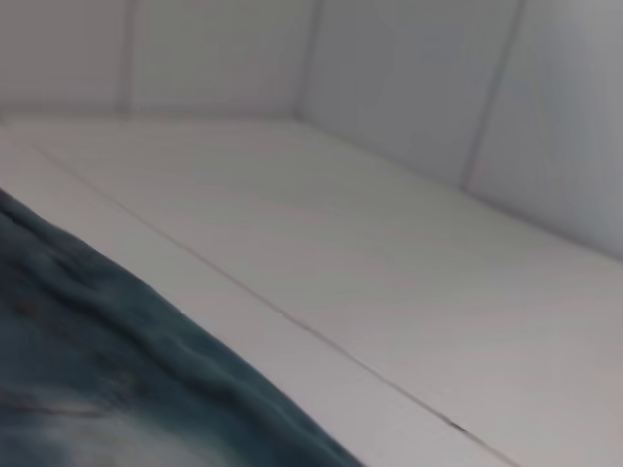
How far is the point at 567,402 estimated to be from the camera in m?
0.494

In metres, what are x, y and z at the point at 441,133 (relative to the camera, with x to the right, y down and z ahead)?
(0.207, -0.160, 1.015)

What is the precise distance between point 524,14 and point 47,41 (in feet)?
2.092

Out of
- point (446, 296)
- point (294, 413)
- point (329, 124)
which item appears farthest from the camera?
point (329, 124)

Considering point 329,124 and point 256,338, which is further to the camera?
point 329,124

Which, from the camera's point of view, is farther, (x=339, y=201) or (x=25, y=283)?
(x=339, y=201)

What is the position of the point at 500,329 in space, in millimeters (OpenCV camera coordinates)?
(174, 89, 590)

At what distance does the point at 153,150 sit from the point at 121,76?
123 mm

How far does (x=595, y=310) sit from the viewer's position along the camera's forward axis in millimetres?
690

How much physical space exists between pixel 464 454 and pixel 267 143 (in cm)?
68.7

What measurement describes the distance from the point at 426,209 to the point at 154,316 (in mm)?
559

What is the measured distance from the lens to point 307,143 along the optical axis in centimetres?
106.5

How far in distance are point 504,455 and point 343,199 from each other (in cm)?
48.1

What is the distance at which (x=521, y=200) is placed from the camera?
964 mm

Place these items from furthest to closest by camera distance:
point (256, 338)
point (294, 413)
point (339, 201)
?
1. point (339, 201)
2. point (256, 338)
3. point (294, 413)

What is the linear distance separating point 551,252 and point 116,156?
57.2cm

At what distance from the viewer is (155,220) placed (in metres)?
0.637

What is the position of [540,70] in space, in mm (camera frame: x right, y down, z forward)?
(326, -233, 911)

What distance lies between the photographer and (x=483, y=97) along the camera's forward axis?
963 mm

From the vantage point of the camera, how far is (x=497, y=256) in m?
0.781

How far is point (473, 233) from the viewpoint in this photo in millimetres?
845

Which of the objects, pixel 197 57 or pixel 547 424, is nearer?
pixel 547 424

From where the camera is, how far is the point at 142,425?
344mm
